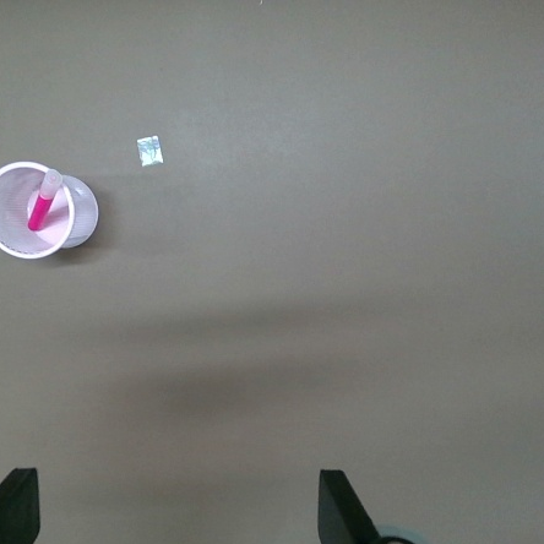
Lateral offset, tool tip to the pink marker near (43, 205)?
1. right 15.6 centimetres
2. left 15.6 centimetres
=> 2.
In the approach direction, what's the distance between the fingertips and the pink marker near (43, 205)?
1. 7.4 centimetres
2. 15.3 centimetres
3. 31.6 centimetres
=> 3.
